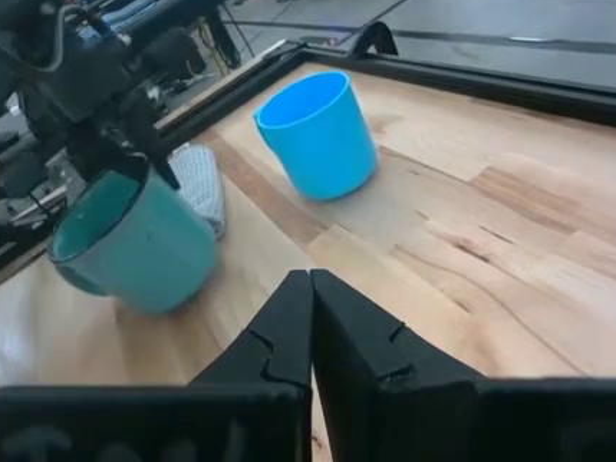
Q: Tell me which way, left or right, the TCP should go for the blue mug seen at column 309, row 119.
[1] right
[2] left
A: [1] right
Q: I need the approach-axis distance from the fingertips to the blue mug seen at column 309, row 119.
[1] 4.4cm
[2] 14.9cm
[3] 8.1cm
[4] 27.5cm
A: [4] 27.5cm
